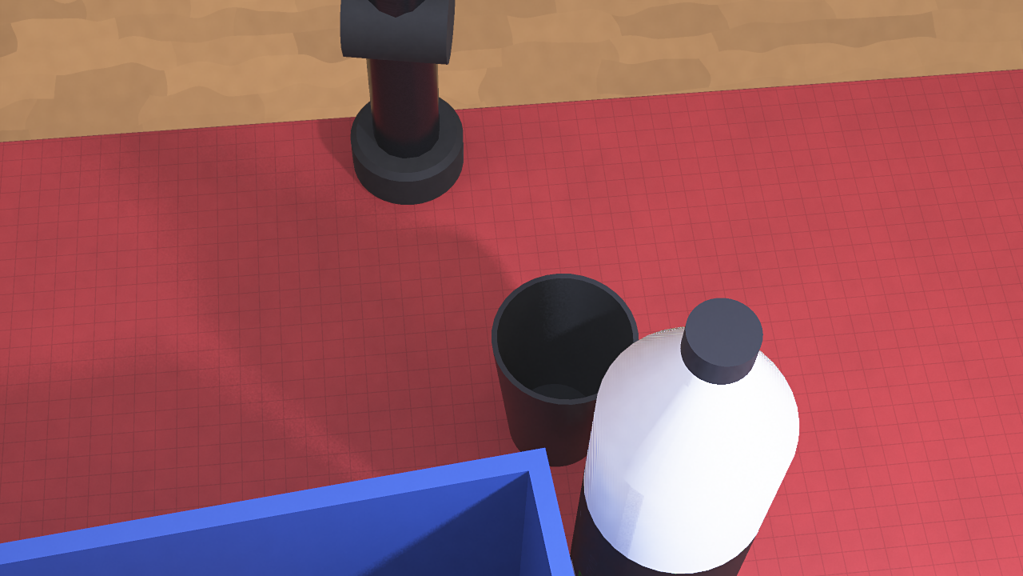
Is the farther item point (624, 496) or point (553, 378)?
point (553, 378)

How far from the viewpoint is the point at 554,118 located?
1.005 meters

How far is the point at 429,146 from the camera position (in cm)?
94.3

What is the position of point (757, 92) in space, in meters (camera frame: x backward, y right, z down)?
(-1.020, 0.168, -0.134)

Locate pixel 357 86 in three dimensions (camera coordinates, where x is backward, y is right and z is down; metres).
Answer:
(-1.986, -0.205, -0.269)

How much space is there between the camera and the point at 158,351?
0.912 meters

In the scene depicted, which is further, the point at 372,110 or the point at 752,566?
the point at 372,110

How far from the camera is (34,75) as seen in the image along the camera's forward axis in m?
1.981

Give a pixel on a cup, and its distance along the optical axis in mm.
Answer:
(557, 359), 881 mm

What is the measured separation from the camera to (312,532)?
655 millimetres

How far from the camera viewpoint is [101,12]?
2.036m

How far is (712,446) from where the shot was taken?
1.977 ft

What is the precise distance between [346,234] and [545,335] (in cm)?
17.0

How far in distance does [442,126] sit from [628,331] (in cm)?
22.3

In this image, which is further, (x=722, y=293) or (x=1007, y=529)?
(x=722, y=293)

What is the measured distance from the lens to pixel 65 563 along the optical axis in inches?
24.79

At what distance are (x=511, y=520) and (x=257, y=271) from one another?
319 mm

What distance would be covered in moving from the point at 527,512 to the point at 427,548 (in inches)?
2.23
